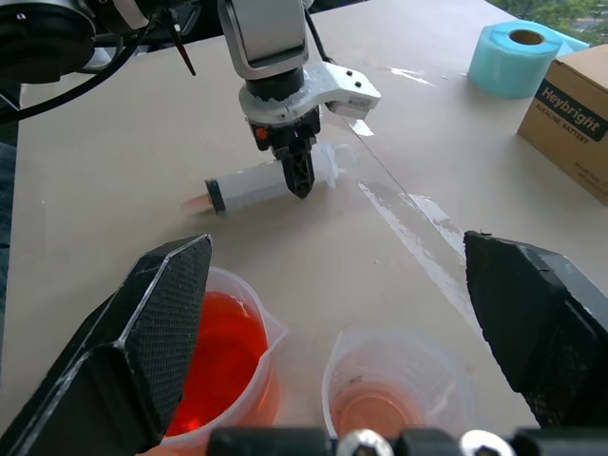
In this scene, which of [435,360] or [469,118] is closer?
[435,360]

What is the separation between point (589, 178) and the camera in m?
0.35

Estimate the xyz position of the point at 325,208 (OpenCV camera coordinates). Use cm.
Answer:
(2.5, -1.8, 36.7)

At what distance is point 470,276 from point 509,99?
462 mm

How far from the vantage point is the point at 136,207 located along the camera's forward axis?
0.38 meters

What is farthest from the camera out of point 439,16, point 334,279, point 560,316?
point 439,16

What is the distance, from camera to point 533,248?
0.256ft

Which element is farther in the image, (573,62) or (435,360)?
(573,62)

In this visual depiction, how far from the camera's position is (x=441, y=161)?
1.298 feet

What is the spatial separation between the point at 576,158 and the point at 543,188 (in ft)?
0.14

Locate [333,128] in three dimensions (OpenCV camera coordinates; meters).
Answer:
(0.040, -0.116, 0.441)

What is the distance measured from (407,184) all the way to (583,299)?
32.8cm

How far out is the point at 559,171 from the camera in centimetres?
37.6

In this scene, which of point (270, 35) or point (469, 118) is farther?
point (469, 118)

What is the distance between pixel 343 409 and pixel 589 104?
1.133 ft

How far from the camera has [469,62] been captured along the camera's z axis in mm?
518

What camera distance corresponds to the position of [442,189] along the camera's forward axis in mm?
372

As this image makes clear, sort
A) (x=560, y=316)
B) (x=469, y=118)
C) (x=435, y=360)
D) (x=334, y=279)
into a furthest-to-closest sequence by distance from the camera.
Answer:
(x=469, y=118) → (x=334, y=279) → (x=435, y=360) → (x=560, y=316)

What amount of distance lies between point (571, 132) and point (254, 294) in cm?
35.3

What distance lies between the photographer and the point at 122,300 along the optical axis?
66 mm

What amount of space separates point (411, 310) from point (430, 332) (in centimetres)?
2.2

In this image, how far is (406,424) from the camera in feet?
0.77

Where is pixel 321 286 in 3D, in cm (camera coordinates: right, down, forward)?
(1.8, 4.9, 31.6)
